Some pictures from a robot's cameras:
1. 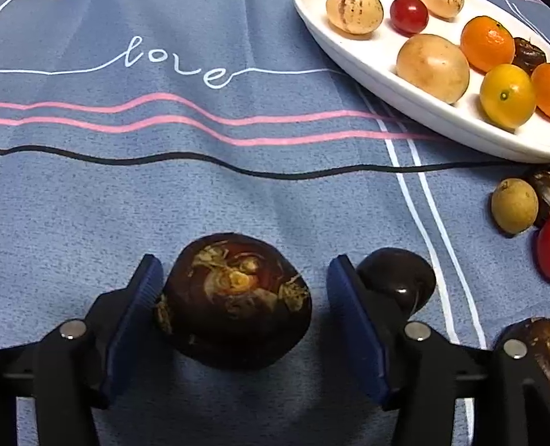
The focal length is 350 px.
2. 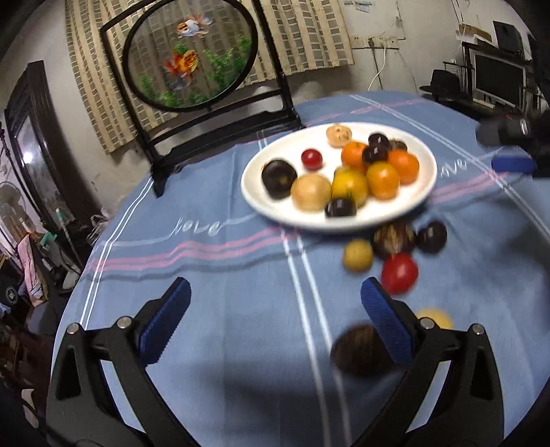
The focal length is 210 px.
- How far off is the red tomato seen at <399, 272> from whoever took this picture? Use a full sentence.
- In camera coordinates, the red tomato seen at <399, 272> has a depth of 0.130 metres.
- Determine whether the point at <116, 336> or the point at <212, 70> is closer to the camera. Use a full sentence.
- Between the point at <116, 336> and the point at <212, 70>, the one closer to the camera is the point at <116, 336>.
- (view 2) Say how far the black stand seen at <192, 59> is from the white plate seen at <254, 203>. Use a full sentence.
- Measured in 3D, the distance from the black stand seen at <192, 59> to the white plate seen at <254, 203> is 0.366 metres.
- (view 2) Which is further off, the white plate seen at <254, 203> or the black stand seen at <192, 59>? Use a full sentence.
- From the camera's viewpoint, the farther of the white plate seen at <254, 203> and the black stand seen at <192, 59> is the black stand.
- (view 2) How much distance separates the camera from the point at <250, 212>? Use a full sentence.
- By my estimate, the point at <250, 212> is 0.265 metres from the camera.
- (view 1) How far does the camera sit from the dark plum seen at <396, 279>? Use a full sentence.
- By my estimate, the dark plum seen at <396, 279> is 0.107 metres from the camera.
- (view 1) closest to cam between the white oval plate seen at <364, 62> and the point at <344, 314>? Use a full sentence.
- Between the white oval plate seen at <364, 62> and the point at <344, 314>, the one that comes first in depth is the point at <344, 314>.
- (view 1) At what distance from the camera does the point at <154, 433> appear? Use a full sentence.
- The z-distance from the camera to the point at <154, 433> is 0.091 metres.
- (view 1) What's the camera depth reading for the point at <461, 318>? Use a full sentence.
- The estimated depth of the point at <461, 318> from the camera is 0.126 metres.
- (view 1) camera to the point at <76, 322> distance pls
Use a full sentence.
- The point at <76, 322> has a depth from the camera of 0.075 metres.
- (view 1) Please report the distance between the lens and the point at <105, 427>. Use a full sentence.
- Along the camera's viewing axis, the point at <105, 427> is 0.089 metres out.
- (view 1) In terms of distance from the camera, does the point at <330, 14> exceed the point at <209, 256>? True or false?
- True
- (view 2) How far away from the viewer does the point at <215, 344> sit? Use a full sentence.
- Measured from the camera, the point at <215, 344> is 0.146 metres away.
